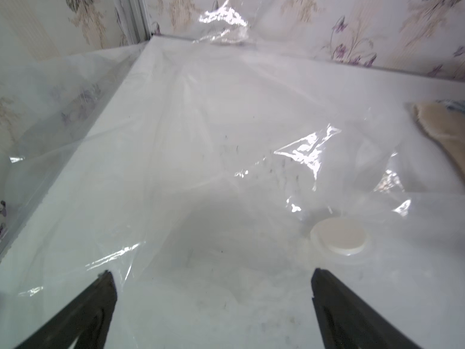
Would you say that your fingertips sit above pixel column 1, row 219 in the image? No
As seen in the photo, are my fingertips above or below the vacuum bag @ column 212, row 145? Below
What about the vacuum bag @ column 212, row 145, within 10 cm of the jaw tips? No
